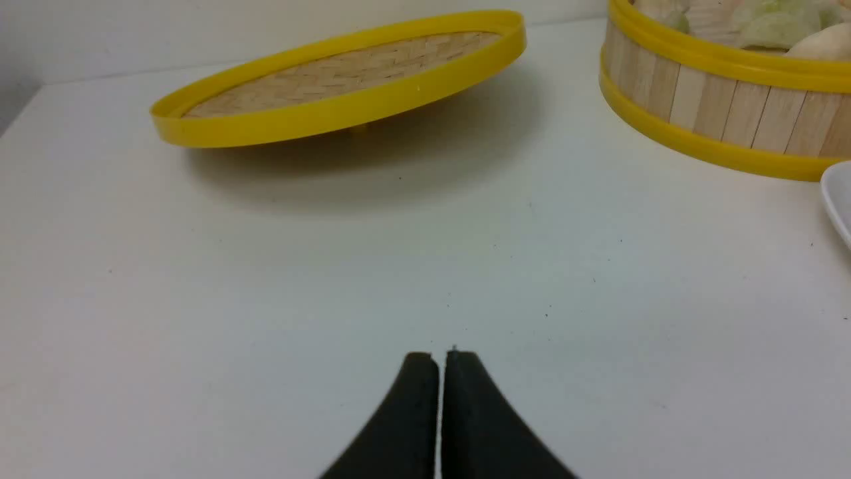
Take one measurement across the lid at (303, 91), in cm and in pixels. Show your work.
Real span ≈ 22.6 cm
Edges: (156, 126), (525, 39)
Apparent span = sqrt((525 - 156)^2 + (126 - 39)^2) = 379 px
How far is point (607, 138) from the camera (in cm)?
40.6
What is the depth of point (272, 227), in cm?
36.3
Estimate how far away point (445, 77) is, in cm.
31.4
